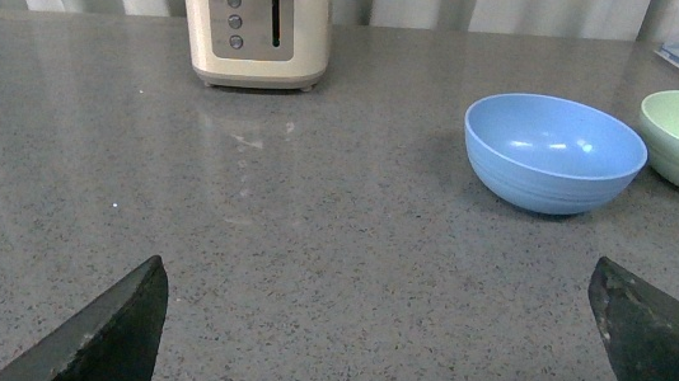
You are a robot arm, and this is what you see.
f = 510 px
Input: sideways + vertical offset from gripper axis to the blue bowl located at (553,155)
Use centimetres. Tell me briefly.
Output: The gripper should go 18.8 centimetres right and 13.9 centimetres down.
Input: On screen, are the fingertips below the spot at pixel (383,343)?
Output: No.
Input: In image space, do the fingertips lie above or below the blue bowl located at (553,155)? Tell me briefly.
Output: The fingertips appear below the blue bowl located at (553,155) in the photo.
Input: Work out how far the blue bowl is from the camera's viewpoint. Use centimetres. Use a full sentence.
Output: Looking through the camera, the blue bowl is about 43.7 centimetres away.
